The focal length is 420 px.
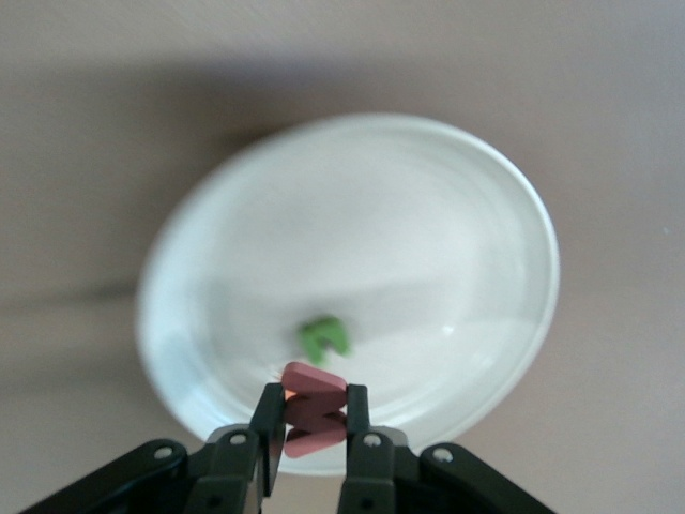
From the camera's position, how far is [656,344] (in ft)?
0.945

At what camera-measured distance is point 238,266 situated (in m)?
0.197

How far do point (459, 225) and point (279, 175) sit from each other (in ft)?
0.313

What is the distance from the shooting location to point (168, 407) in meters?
0.228

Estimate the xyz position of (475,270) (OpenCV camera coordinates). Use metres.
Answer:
(0.071, 0.006, 0.226)

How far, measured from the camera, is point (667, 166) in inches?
8.88

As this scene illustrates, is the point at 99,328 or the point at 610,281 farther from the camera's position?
the point at 610,281

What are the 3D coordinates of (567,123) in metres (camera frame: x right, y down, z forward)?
(0.110, -0.067, 0.203)

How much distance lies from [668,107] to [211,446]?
0.852 ft

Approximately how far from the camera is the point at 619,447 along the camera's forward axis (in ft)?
1.098

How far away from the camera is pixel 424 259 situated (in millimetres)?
217

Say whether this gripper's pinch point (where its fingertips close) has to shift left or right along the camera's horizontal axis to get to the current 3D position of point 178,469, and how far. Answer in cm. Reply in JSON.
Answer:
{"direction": "left", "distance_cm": 3.3}

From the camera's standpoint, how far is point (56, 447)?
0.224 metres

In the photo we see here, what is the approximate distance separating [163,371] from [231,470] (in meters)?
0.100

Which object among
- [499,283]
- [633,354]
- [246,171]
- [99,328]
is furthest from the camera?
[633,354]

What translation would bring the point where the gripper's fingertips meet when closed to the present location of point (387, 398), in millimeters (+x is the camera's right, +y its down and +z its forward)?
(37, 26, 89)

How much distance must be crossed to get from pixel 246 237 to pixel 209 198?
28mm

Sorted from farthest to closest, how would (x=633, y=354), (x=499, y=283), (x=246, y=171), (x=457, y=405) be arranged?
(x=633, y=354)
(x=457, y=405)
(x=499, y=283)
(x=246, y=171)

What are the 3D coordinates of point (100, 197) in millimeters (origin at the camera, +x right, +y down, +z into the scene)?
(-104, -26, 174)

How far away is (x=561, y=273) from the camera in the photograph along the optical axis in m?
0.243

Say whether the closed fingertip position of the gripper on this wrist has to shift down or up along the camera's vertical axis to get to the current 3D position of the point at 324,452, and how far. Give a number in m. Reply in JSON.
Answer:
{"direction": "down", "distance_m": 0.055}

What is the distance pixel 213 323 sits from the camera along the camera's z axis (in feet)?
0.673

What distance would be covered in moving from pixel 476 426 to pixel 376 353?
0.109m

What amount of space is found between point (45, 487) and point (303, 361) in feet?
0.542

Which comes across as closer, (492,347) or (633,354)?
(492,347)

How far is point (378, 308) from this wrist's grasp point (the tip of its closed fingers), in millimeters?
75

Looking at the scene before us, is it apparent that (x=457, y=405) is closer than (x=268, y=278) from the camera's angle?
No
